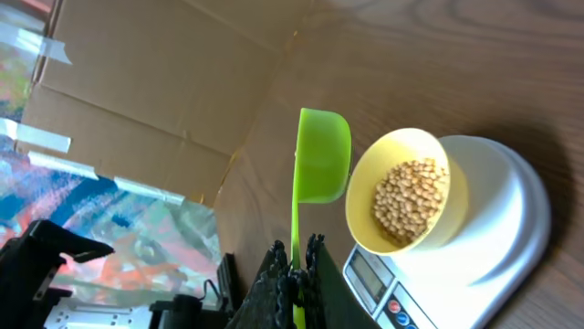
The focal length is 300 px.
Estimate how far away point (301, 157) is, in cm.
12.2
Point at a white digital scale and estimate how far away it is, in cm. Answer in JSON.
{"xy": [441, 288], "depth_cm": 25.9}
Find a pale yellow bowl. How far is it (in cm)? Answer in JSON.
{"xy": [408, 144], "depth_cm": 29.3}
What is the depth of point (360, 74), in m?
0.529
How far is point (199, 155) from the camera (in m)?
0.998
